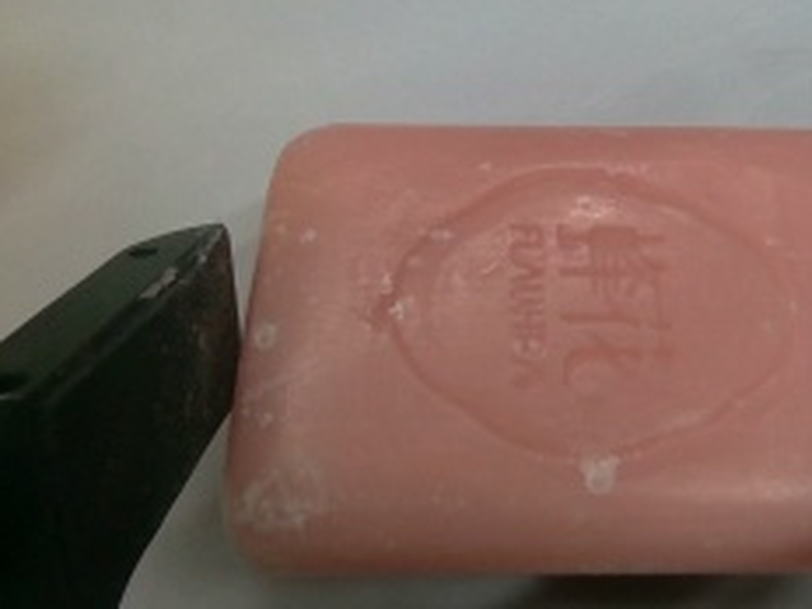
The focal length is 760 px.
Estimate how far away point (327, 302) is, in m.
0.078
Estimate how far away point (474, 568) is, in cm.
7.1
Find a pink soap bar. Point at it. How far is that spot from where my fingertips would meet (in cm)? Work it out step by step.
Where the fingertips would meet: pixel (565, 267), depth ≈ 11.4 cm
Pink soap bar: pixel (579, 379), depth ≈ 7.4 cm
Forward = object depth − fingertip depth = 7.4 − 11.4 = -4.0 cm
Right of the fingertips ≈ -0.2 cm
Down from the fingertips ≈ 0.8 cm
Total distance = √(forward² + right² + down²) = √((-4.0)² + (-0.2)² + 0.8²) = 4.1 cm
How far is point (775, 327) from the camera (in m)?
0.077
